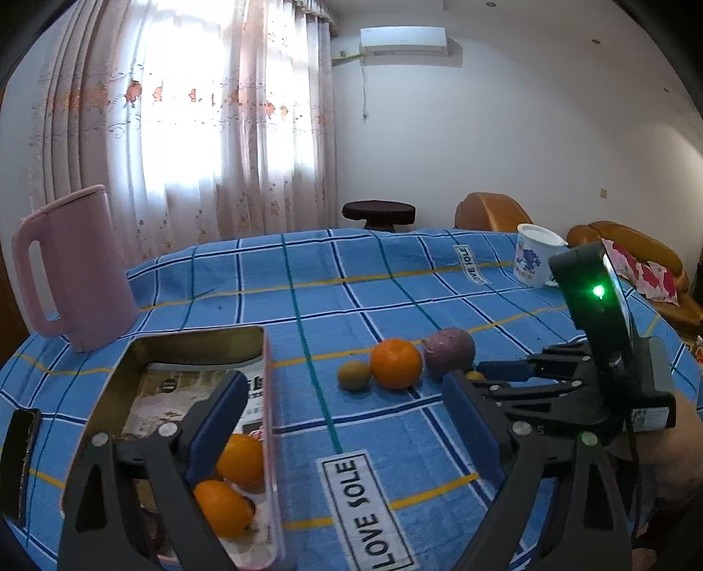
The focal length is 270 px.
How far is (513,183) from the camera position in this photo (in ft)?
6.574

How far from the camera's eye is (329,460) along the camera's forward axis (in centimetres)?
16.5

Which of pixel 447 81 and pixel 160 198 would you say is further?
pixel 447 81

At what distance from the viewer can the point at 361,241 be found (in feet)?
1.437

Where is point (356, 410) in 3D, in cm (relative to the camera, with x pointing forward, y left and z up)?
(20.6, -1.0, -9.0)

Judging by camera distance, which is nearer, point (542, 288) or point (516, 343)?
point (516, 343)

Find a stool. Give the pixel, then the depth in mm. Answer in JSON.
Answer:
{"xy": [377, 213], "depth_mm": 2002}

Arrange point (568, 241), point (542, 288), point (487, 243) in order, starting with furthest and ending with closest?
point (568, 241) > point (487, 243) > point (542, 288)

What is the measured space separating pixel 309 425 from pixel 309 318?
0.516 ft

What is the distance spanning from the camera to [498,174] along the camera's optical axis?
201.1 centimetres

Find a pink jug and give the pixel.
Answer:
[74,272]

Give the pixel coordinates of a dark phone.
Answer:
(19, 460)

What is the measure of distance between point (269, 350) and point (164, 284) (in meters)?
0.293

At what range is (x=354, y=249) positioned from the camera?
1.412 feet

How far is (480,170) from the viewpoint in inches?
80.81

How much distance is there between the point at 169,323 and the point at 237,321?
10.7cm

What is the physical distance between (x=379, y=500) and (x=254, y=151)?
64.09 inches

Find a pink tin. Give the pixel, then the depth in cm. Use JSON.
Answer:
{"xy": [264, 351], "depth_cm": 20.2}

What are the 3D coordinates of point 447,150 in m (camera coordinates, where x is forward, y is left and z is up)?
(2.072, -0.954, 1.381)

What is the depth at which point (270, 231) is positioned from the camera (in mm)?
1655

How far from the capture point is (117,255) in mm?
292
